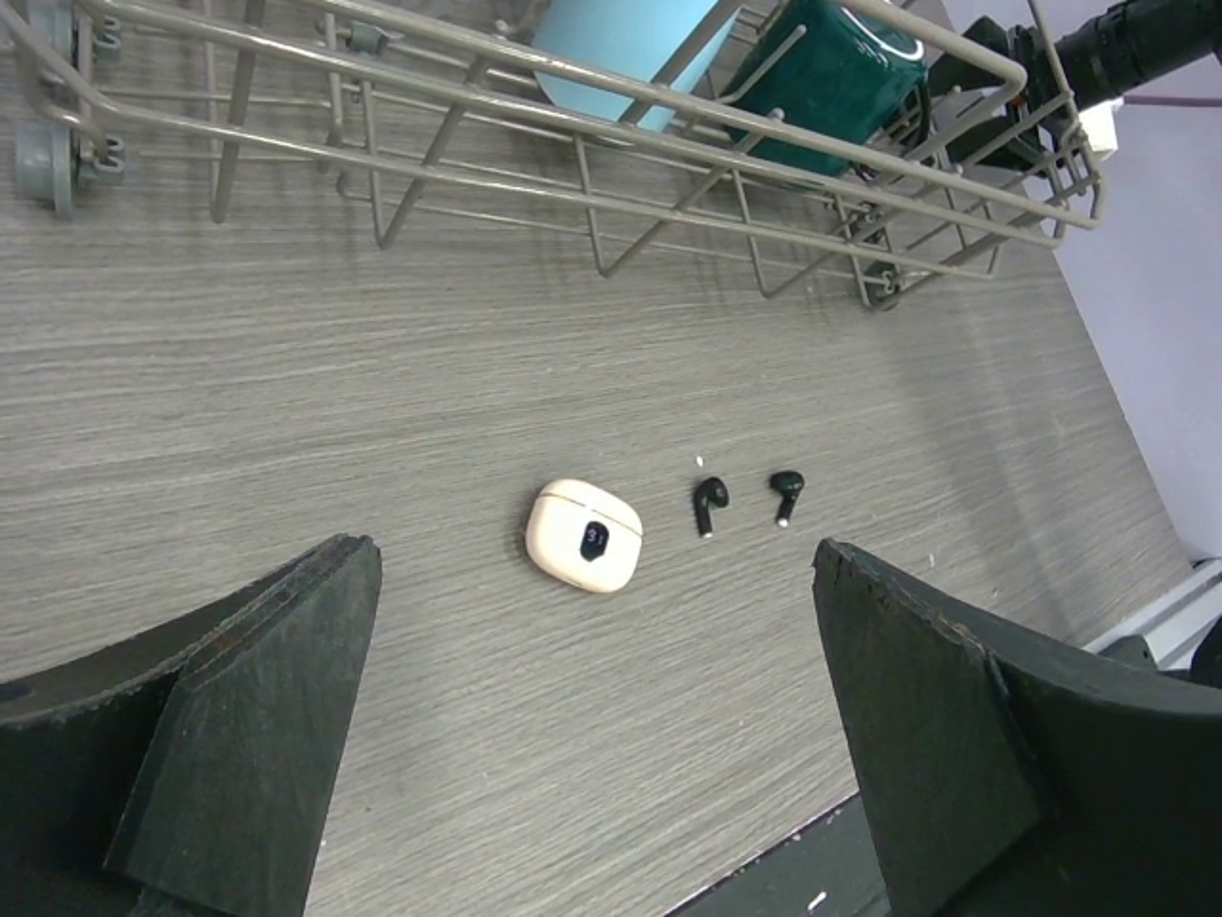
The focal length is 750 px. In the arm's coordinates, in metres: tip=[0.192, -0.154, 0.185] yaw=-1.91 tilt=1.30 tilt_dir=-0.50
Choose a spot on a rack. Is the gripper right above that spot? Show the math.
Rack: at (333, 62)
Where the gripper would land: (379, 656)
Gap right in the picture ≈ -0.062 m
Gap up in the picture ≈ 0.136 m
Picture right, in the arm's axes = (cos(yaw), sin(yaw)) = (cos(-1.91), sin(-1.91)) = (-0.333, -0.943)
Picture up, in the arm's axes = (-sin(yaw), cos(yaw)) = (0.943, -0.333)
Move = gap right · picture right + gap up · picture up = -0.062 · (-0.333, -0.943) + 0.136 · (0.943, -0.333) = (0.149, 0.013) m
Goal = tip + move = (0.192, -0.154) + (0.149, 0.013) = (0.341, -0.141) m
Length of the move = √(0.149² + 0.013²) = 0.150 m
Lined up (within 0.02 m)? 0.150 ≥ 0.02, so no
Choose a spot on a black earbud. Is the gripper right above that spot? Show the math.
Black earbud: at (711, 491)
Where the gripper would land: (379, 656)
Gap right in the picture ≈ 0.157 m
Gap up in the picture ≈ 0.090 m
Picture right, in the arm's axes = (cos(yaw), sin(yaw)) = (cos(-1.91), sin(-1.91)) = (-0.333, -0.943)
Picture up, in the arm's axes = (-sin(yaw), cos(yaw)) = (0.943, -0.333)
Move = gap right · picture right + gap up · picture up = 0.157 · (-0.333, -0.943) + 0.090 · (0.943, -0.333) = (0.033, -0.178) m
Goal = tip + move = (0.192, -0.154) + (0.033, -0.178) = (0.225, -0.332) m
Length of the move = √(0.033² + (-0.178)²) = 0.181 m
Lined up (within 0.02 m)? 0.181 ≥ 0.02, so no
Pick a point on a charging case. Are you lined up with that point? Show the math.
Charging case: at (583, 533)
Where the gripper would land: (379, 656)
Gap right in the picture ≈ 0.076 m
Gap up in the picture ≈ 0.053 m
Picture right, in the arm's axes = (cos(yaw), sin(yaw)) = (cos(-1.91), sin(-1.91)) = (-0.333, -0.943)
Picture up, in the arm's axes = (-sin(yaw), cos(yaw)) = (0.943, -0.333)
Move = gap right · picture right + gap up · picture up = 0.076 · (-0.333, -0.943) + 0.053 · (0.943, -0.333) = (0.025, -0.089) m
Goal = tip + move = (0.192, -0.154) + (0.025, -0.089) = (0.217, -0.243) m
Length of the move = √(0.025² + (-0.089)²) = 0.092 m
Lined up (within 0.02 m)? 0.092 ≥ 0.02, so no
